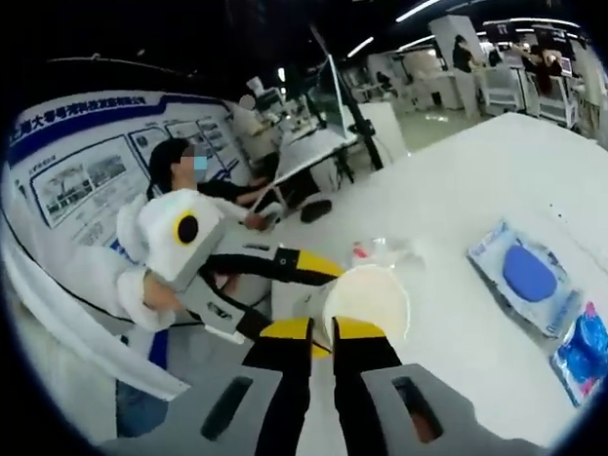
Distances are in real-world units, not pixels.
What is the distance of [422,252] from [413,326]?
136 millimetres

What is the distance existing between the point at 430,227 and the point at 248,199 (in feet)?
4.751

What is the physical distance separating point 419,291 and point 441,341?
8.9cm

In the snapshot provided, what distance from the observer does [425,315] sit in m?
0.229

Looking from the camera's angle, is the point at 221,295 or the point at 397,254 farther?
the point at 397,254

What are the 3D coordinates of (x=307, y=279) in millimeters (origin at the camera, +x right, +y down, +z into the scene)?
(3, 44, 173)

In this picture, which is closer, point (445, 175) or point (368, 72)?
point (445, 175)

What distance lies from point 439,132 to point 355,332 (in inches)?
132.20

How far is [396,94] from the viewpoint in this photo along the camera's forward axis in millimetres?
3733

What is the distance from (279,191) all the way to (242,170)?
3.232m

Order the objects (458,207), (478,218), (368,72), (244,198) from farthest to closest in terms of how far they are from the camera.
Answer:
(368,72) → (244,198) → (458,207) → (478,218)

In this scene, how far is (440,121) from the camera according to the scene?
263.7 centimetres

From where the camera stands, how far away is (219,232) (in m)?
0.179

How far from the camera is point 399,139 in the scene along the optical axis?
5.943 feet

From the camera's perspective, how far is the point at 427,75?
3.001 metres

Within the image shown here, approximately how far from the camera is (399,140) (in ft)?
5.957

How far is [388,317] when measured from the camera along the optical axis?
0.382 ft

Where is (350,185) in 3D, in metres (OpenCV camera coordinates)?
(0.147, -0.135, 0.631)

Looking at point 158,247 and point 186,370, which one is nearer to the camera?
point 158,247

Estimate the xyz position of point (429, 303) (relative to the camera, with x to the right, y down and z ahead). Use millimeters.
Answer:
(175, 109, 237)

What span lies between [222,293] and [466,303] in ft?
0.967

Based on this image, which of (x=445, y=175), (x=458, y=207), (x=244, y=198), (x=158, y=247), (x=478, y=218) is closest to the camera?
(x=158, y=247)

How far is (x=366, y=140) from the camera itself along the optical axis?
65.2cm
